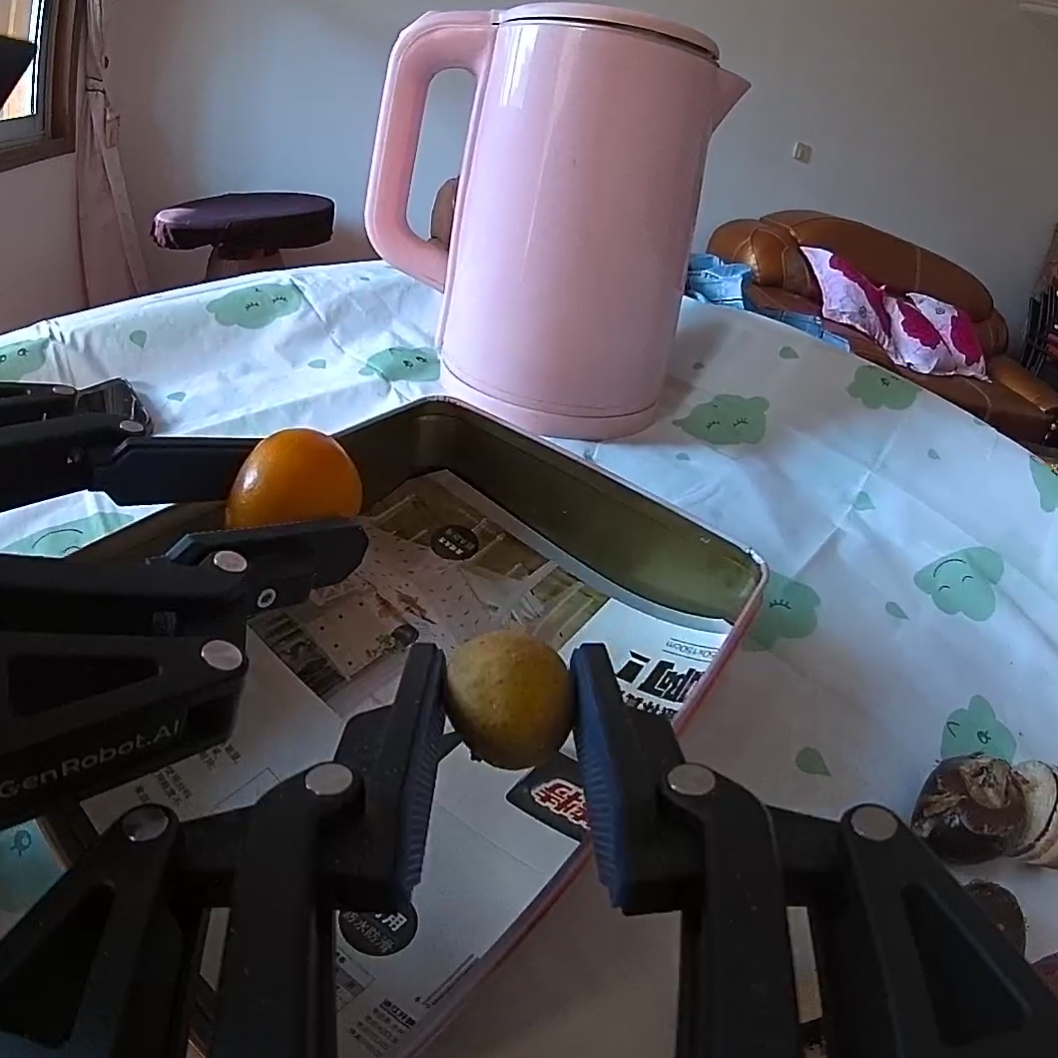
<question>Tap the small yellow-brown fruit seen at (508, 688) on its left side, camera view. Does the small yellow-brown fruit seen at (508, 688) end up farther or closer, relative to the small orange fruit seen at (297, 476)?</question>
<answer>farther</answer>
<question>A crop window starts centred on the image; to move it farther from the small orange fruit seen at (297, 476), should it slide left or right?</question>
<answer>right</answer>
